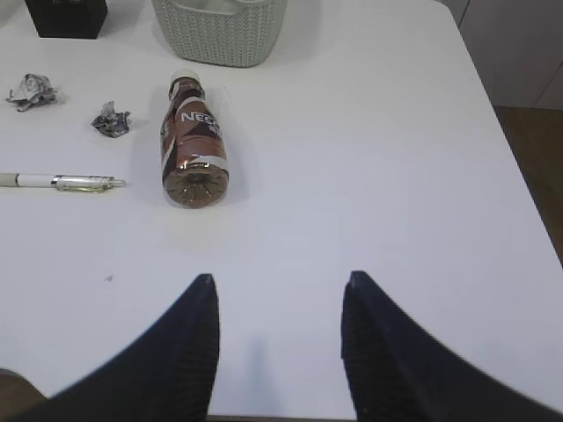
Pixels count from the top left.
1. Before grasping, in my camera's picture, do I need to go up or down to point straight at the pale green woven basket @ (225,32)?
up
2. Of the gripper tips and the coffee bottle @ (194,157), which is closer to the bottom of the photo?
the gripper tips
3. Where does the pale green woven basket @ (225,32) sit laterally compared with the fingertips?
left by 5.2 cm
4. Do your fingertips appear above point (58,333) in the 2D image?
yes
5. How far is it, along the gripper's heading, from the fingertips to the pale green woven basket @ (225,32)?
42.3 cm
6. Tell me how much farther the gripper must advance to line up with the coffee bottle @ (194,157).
24.6 cm
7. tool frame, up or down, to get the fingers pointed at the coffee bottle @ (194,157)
down
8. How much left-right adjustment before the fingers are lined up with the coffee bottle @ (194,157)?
left by 6.6 cm
